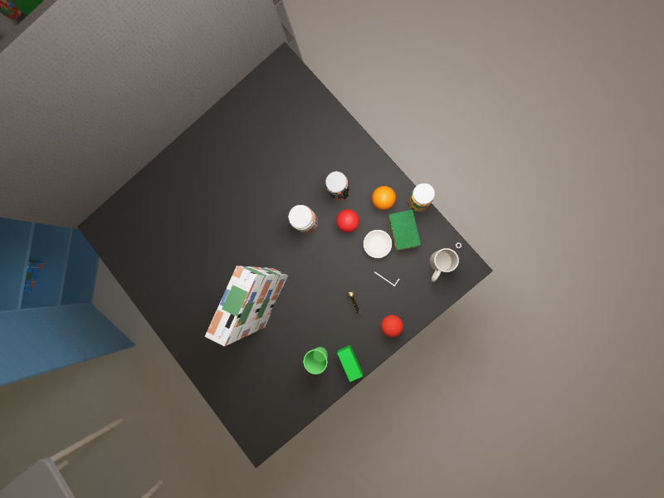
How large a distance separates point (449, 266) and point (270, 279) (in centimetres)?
53.6

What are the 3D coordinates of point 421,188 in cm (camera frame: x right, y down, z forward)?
(24.4, -16.4, 101.5)

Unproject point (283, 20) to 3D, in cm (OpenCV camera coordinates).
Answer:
(-21.9, -103.2, 167.6)

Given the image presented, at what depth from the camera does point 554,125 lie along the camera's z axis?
5.927ft

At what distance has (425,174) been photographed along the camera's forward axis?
6.106 feet

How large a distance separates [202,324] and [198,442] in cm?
104.6

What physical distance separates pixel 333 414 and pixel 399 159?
131.2 centimetres

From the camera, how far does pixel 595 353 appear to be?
1.72 metres

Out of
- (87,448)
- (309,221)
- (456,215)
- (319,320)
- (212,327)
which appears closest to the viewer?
(212,327)

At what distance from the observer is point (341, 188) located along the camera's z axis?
1.07 meters

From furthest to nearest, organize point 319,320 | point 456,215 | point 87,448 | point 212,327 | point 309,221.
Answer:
point 87,448, point 456,215, point 319,320, point 309,221, point 212,327

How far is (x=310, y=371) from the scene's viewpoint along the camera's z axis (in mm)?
1067

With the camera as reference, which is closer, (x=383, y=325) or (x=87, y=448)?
(x=383, y=325)

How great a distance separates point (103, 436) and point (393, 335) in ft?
5.87

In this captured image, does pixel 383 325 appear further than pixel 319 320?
No

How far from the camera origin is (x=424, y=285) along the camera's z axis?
1135 mm

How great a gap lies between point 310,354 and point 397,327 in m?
0.27

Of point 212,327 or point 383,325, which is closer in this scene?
point 212,327

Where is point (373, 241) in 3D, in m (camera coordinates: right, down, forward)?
(0.128, -0.025, 1.159)

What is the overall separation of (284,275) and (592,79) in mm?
1801

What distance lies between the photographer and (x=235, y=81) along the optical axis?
1.24 meters

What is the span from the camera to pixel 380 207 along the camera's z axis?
1117 mm

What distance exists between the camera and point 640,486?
5.434ft
